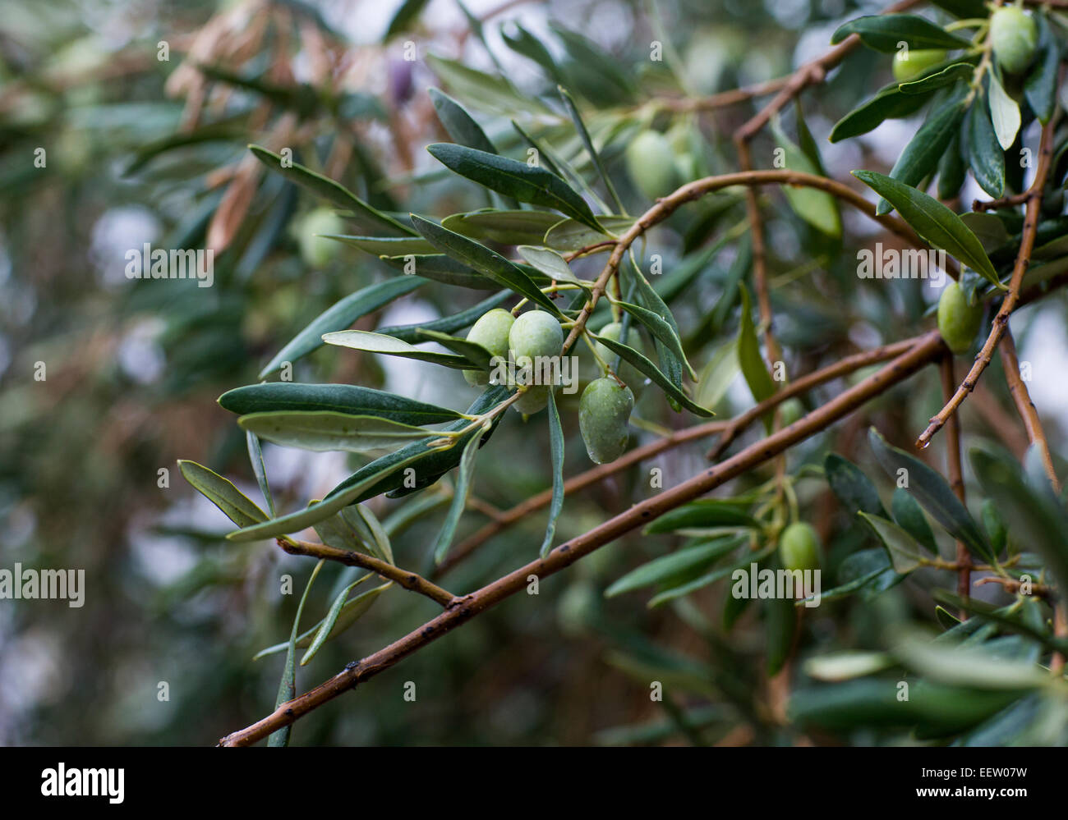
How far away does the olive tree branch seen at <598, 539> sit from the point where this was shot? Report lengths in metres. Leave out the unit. 0.290
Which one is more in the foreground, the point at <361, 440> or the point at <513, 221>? point at <361, 440>
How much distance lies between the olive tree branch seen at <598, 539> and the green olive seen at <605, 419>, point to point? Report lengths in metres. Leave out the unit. 0.033
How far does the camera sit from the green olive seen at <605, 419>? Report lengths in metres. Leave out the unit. 0.276
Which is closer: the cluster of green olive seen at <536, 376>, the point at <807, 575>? cluster of green olive seen at <536, 376>
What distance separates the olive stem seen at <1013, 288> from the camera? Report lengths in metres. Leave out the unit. 0.284
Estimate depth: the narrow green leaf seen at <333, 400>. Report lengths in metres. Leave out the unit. 0.276
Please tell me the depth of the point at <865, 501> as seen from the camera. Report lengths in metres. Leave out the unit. 0.345
